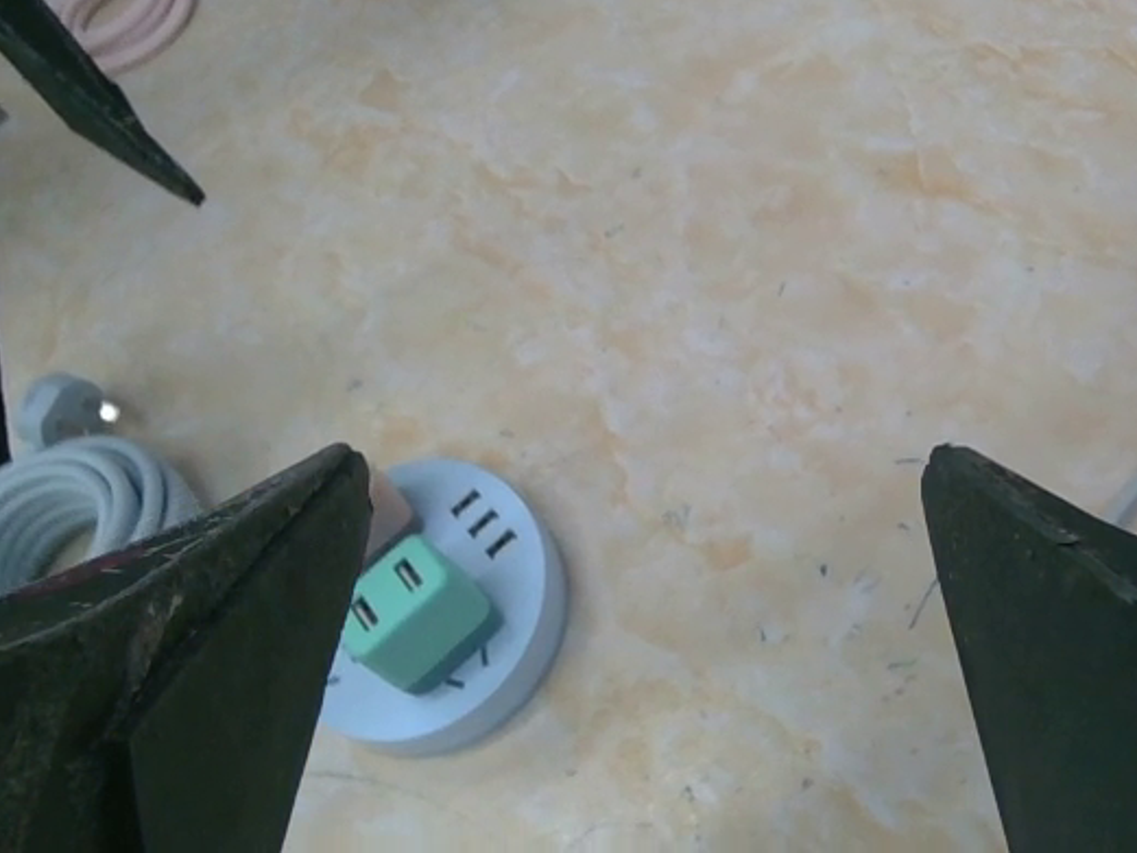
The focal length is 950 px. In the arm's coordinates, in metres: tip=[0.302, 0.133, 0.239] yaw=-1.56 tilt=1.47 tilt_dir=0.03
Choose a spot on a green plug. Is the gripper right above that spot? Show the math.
Green plug: at (422, 618)
Going straight down, the gripper lands at: (748, 748)
Error right in the image ~ -0.100 m
Error up in the image ~ 0.028 m
Image right, in the arm's axes = (cos(yaw), sin(yaw)) = (cos(-1.56), sin(-1.56)) = (0.011, -1.000)
Image up, in the arm's axes = (-sin(yaw), cos(yaw)) = (1.000, 0.011)
Move = error right * image right + error up * image up = -0.100 * (0.011, -1.000) + 0.028 * (1.000, 0.011) = (0.027, 0.100) m
New position = tip + move = (0.302, 0.133) + (0.027, 0.100) = (0.329, 0.233) m
Length of the move = sqrt(0.027**2 + 0.100**2) = 0.104 m
Lined up (within 0.02 m)? 0.104 >= 0.02, so no
